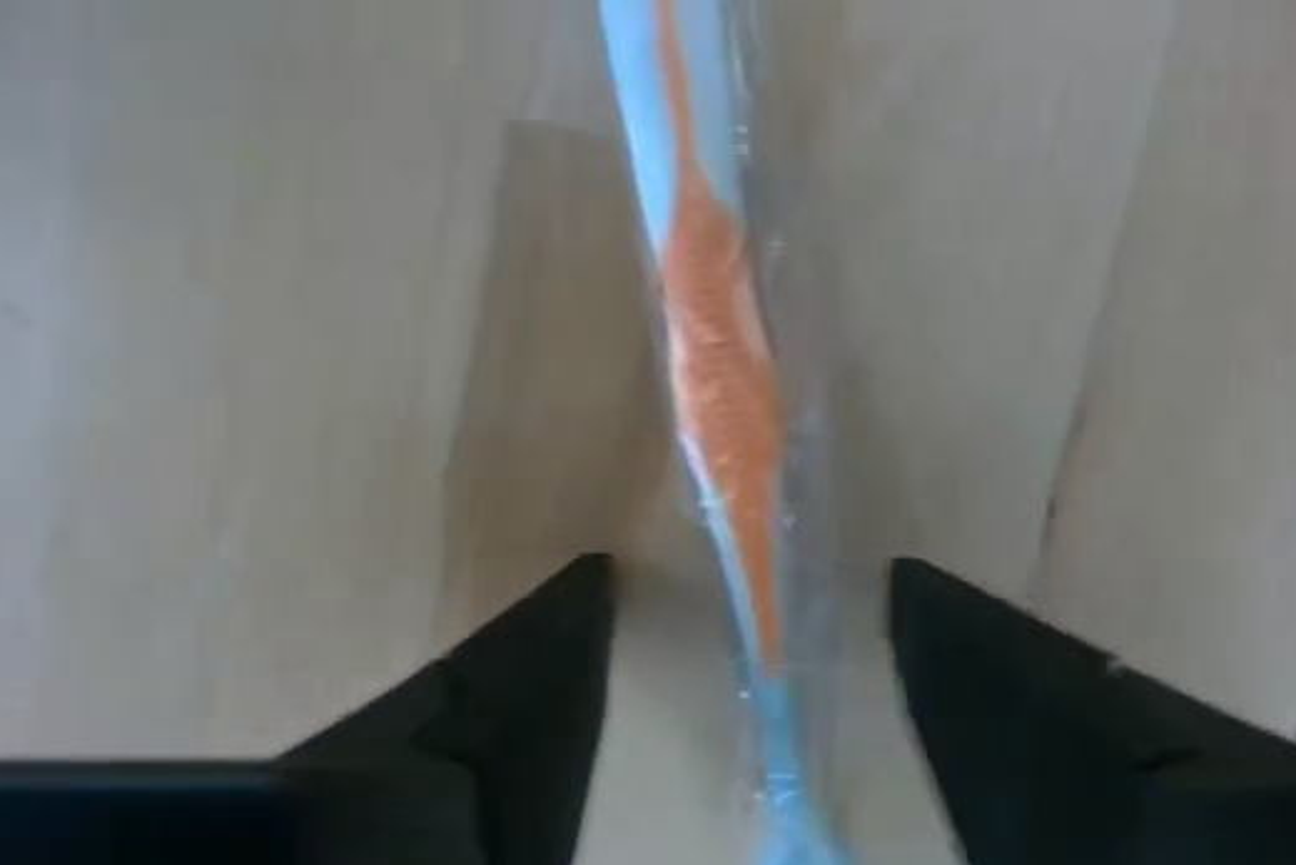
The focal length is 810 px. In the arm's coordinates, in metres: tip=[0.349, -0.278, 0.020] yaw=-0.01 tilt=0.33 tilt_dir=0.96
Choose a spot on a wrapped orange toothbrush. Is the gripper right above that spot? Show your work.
Wrapped orange toothbrush: pixel (719, 427)
Spot straight below the gripper: (747, 596)
Offset right in the picture ≈ -0.007 m
Offset up in the picture ≈ 0.024 m
Picture right, in the arm's axes = (cos(yaw), sin(yaw)) = (cos(-0.01), sin(-0.01)) = (1.000, -0.010)
Picture up, in the arm's axes = (-sin(yaw), cos(yaw)) = (0.010, 1.000)
Move = offset right × picture right + offset up × picture up = -0.007 × (1.000, -0.010) + 0.024 × (0.010, 1.000) = (-0.007, 0.024) m
Goal = tip + move = (0.349, -0.278) + (-0.007, 0.024) = (0.342, -0.254) m
Length of the move = √((-0.007)² + 0.024²) = 0.025 m
Lined up (within 0.02 m)? 0.025 ≥ 0.02, so no
